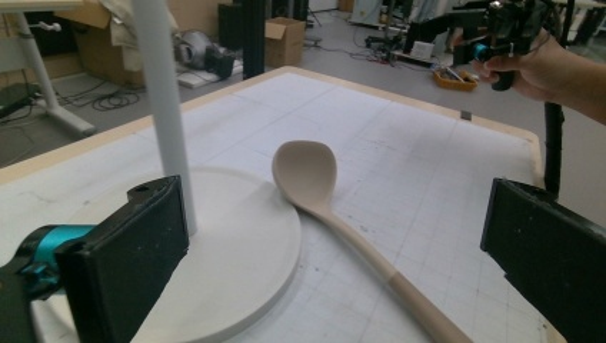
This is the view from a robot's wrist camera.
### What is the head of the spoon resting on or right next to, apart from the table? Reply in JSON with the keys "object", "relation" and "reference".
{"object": "spoon head", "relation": "next to", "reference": "white disc"}

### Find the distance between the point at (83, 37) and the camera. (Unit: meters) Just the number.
2.07

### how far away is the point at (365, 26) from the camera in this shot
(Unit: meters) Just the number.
4.51

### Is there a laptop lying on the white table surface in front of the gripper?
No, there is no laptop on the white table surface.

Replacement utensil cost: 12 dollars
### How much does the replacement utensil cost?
The replacement utensil costs 12 dollars.

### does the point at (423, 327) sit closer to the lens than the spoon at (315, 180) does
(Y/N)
Y

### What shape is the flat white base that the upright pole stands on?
The flat white base is round.

